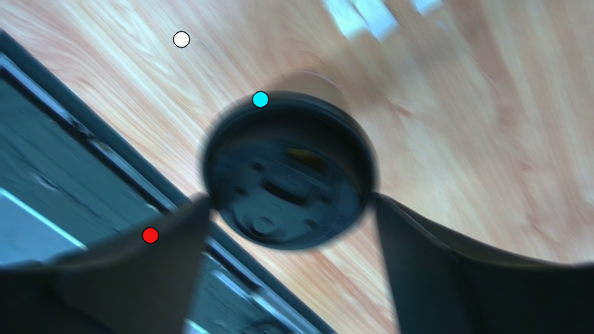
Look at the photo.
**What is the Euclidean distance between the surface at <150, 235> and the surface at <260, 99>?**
The direct distance between the surface at <150, 235> and the surface at <260, 99> works out to 7.0 centimetres.

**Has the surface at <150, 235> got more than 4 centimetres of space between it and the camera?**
yes

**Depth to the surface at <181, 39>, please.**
The distance from the camera to the surface at <181, 39> comes out to 20.9 centimetres.

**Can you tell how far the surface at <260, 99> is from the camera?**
In this image, the depth of the surface at <260, 99> is roughly 13.0 centimetres.

